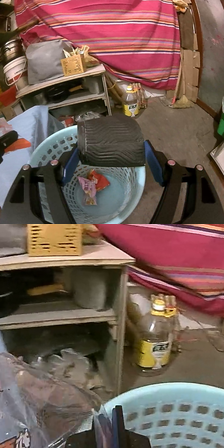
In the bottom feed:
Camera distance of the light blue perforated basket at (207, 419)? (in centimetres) about 27.9 centimetres
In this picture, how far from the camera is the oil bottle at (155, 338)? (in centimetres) about 101.8 centimetres
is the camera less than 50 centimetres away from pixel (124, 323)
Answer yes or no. no
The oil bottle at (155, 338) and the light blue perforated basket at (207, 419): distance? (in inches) about 29.4 inches
